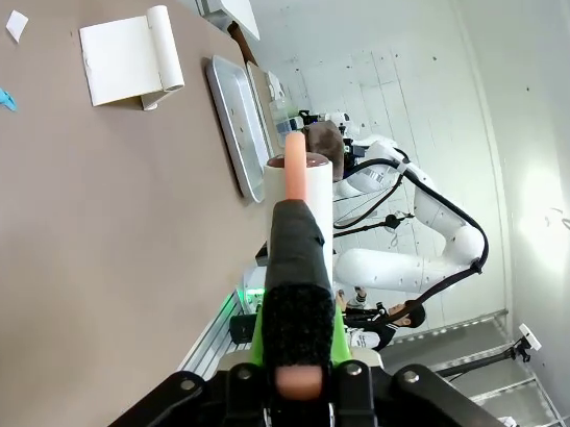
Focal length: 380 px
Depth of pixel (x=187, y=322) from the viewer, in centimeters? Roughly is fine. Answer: 50 centimeters
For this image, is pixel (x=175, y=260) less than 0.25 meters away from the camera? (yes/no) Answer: No
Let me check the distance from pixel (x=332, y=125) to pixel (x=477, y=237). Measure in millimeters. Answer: 535 millimeters
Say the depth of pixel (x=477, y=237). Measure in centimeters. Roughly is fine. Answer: 101 centimeters
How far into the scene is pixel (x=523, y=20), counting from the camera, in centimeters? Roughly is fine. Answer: 211 centimeters
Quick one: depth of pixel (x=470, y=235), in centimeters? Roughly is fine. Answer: 102 centimeters
